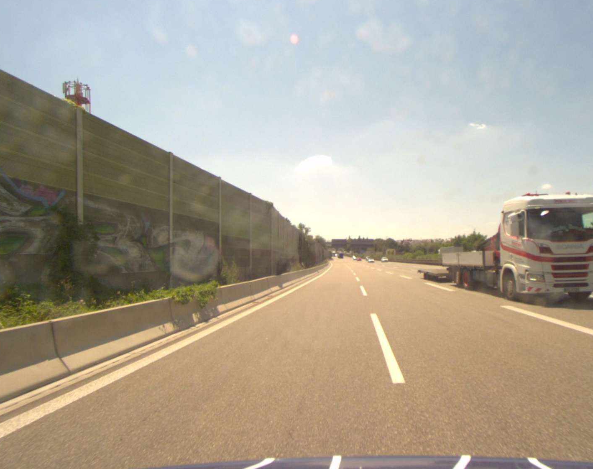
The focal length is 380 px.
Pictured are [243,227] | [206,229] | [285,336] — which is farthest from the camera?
[243,227]

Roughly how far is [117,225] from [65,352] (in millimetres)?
5669

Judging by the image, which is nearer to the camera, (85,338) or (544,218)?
(85,338)

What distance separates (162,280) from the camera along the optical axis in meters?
13.1

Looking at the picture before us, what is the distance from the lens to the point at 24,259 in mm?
8453

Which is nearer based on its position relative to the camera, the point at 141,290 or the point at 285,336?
the point at 285,336

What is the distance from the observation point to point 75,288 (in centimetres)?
925

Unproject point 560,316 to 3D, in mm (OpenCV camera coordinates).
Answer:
(7076, 2167, 9314)

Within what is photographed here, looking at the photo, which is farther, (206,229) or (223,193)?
(223,193)

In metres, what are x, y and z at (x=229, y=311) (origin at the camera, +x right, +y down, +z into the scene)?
(-2.15, 2.60, 12.77)

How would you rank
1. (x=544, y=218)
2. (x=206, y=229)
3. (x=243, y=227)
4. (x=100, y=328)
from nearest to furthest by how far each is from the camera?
(x=100, y=328) → (x=544, y=218) → (x=206, y=229) → (x=243, y=227)

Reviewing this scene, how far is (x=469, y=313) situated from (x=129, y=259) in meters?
10.0

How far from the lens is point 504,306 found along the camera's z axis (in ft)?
38.5

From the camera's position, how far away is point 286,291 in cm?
2148

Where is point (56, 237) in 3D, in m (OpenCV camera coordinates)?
(-5.30, 0.13, 9.21)

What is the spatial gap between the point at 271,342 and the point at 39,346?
12.7 feet

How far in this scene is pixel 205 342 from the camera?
8.31m

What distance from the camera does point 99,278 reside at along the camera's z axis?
10.4 meters

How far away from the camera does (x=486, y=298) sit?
45.6 ft

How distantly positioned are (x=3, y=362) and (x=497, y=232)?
13855 mm

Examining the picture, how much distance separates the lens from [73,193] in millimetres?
9744

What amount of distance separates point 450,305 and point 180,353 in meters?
9.08

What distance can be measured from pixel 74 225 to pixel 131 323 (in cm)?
337
